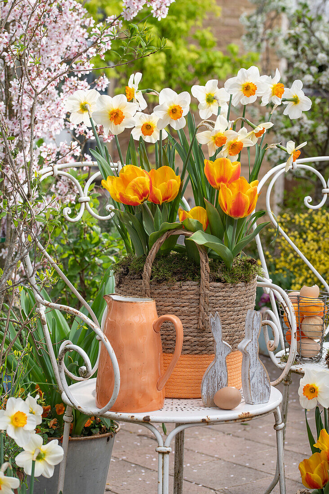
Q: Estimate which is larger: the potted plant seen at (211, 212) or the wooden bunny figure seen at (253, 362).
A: The potted plant.
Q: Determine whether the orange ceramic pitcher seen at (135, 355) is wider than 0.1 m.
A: Yes.
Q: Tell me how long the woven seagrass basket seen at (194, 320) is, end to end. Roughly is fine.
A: 0.4 m.
